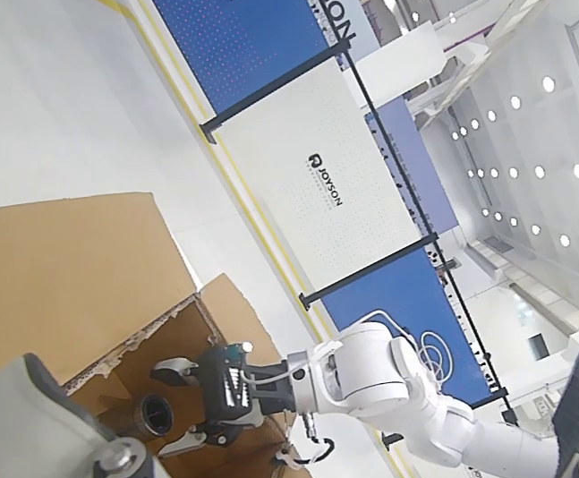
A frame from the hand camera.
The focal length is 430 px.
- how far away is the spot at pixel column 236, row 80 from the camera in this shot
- ~3.21 meters
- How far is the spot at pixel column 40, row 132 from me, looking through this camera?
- ~1.77 meters
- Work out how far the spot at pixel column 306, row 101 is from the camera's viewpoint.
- ~3.11 meters
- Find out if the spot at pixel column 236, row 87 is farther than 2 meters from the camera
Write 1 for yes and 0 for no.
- 1
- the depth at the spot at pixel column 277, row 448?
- ~0.53 meters
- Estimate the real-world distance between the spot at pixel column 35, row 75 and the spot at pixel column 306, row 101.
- ~1.63 meters
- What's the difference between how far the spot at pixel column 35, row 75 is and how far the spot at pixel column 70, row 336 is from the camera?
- ~1.60 meters
